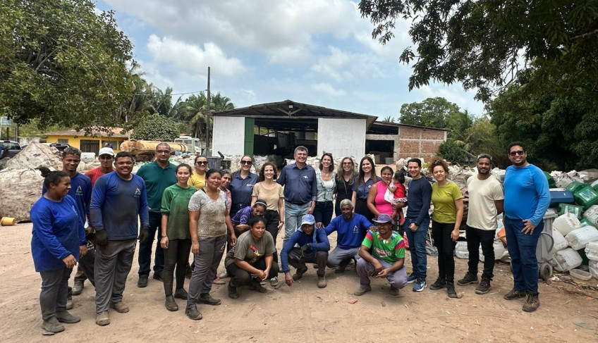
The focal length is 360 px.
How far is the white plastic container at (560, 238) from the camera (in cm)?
528.9
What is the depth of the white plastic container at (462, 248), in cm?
605.1
